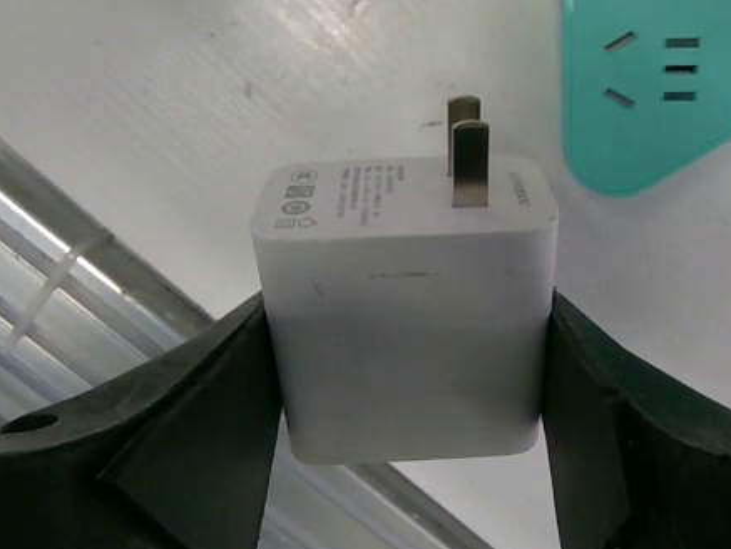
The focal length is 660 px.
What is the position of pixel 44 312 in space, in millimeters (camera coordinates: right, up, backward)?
(-120, -14, -264)

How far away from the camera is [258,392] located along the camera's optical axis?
12.1cm

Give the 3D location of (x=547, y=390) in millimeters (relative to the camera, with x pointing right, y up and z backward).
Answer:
(36, -23, -128)

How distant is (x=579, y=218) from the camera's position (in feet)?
0.665

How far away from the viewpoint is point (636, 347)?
21.8cm

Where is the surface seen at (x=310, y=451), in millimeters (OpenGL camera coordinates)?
(-11, -36, -140)

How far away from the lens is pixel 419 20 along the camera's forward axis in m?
0.187

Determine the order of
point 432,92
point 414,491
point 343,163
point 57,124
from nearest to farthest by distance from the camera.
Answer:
1. point 343,163
2. point 432,92
3. point 57,124
4. point 414,491

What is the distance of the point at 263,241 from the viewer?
0.371 ft

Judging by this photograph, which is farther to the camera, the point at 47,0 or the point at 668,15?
the point at 47,0

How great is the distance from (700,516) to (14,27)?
0.237 metres

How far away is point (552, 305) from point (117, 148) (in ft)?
0.536

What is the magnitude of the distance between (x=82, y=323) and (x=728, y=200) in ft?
0.762

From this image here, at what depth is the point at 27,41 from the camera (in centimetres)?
21.8

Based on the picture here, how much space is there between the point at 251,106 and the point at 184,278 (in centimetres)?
7.1

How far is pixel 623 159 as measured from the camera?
0.526 feet

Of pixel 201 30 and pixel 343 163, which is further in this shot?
pixel 201 30

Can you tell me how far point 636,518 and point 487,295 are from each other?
51 millimetres

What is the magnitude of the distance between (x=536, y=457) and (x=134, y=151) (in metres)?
0.180

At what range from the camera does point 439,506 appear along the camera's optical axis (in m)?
0.270

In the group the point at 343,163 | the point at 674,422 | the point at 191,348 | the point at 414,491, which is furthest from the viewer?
the point at 414,491

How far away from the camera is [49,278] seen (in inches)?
10.07
